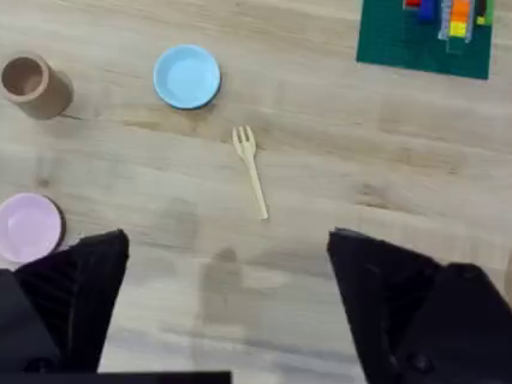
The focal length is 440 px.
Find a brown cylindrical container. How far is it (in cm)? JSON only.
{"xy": [36, 86], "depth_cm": 50.8}
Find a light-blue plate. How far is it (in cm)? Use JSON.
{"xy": [186, 71], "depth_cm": 52.8}
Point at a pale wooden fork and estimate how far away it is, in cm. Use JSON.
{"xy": [245, 145], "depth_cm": 51.6}
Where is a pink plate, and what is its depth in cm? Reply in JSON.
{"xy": [25, 228], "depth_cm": 50.2}
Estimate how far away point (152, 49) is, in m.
0.537
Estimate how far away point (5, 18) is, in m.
0.542
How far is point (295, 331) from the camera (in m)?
0.494
